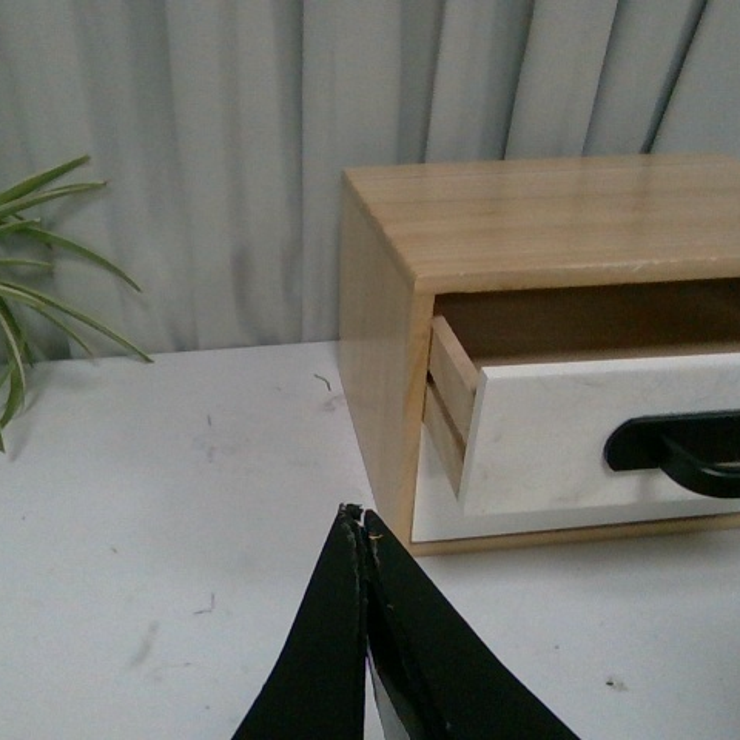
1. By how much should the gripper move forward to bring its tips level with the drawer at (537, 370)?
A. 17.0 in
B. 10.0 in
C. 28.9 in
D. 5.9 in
D.
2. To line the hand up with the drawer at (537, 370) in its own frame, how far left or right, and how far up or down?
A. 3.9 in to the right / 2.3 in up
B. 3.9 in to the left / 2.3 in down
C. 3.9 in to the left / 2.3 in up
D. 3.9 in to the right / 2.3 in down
D.
